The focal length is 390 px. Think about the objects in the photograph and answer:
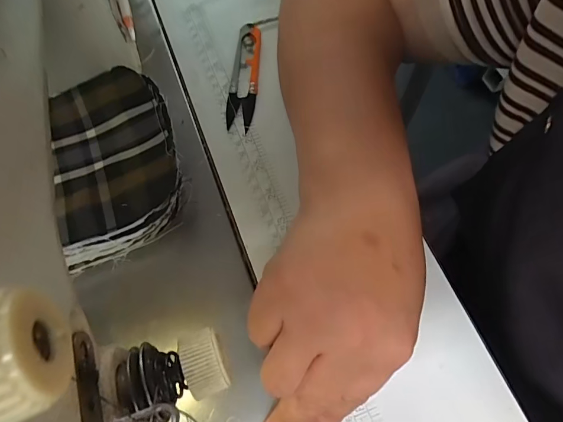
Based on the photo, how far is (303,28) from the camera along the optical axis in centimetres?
23.8

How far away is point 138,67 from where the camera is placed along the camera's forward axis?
0.323 m

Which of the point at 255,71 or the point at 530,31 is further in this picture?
the point at 255,71

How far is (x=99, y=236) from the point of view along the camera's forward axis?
24.1 centimetres

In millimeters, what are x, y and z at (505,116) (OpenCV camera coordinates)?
(145, -61, 252)

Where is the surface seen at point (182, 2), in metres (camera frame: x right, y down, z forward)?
(-0.090, -0.190, 0.353)

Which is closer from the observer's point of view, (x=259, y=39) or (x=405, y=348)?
(x=405, y=348)

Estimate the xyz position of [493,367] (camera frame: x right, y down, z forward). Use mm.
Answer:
(129, 95, 237)

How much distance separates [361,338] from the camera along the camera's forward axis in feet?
0.552

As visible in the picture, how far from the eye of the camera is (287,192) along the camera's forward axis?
0.919 ft

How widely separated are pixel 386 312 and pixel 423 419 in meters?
0.101

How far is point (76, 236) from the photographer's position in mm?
240

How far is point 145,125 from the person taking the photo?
0.269 meters

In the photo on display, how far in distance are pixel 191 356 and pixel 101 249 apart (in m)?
0.155

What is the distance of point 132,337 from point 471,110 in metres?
0.428

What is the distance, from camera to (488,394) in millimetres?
232

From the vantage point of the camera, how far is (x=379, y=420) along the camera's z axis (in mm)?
225

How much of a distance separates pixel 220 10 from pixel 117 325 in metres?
0.275

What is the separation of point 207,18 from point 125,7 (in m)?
0.073

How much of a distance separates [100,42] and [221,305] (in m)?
0.201

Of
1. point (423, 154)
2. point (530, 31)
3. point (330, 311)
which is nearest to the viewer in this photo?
point (330, 311)

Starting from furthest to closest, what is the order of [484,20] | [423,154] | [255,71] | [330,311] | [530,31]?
[423,154] → [255,71] → [484,20] → [530,31] → [330,311]
